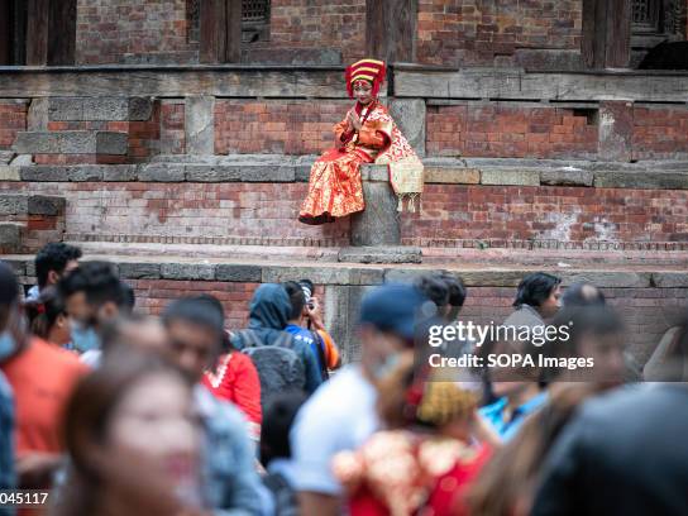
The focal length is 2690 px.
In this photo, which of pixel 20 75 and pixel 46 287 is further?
pixel 20 75

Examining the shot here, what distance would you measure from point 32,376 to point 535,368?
2543mm

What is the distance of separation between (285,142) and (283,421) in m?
22.0

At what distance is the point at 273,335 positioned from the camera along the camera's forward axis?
15723 mm

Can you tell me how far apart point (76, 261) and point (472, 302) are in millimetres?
11738

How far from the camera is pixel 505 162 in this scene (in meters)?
33.0

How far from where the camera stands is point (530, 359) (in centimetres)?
1116

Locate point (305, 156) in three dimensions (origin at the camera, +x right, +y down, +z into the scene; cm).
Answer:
(-48, -127, 3353)

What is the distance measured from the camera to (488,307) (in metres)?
28.1

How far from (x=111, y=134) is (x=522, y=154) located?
5.07 m

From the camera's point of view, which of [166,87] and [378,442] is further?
[166,87]

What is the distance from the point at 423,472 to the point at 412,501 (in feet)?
0.31

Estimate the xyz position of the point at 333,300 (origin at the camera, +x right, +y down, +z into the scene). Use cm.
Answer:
(-11, 44, 2775)

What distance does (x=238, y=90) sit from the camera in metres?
33.9

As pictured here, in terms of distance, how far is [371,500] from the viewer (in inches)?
309

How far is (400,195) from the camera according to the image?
2963cm

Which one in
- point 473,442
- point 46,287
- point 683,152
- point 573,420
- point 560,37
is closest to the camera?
point 573,420

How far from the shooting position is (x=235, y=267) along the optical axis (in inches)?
1123

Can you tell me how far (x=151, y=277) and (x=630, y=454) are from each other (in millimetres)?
23160

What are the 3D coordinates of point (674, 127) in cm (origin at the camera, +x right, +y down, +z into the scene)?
(418, -165, 3400)

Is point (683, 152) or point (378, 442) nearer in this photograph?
point (378, 442)

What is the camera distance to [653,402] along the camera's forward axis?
20.6 feet

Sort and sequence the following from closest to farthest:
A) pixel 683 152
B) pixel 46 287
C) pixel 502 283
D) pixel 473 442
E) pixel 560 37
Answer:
pixel 473 442 → pixel 46 287 → pixel 502 283 → pixel 683 152 → pixel 560 37
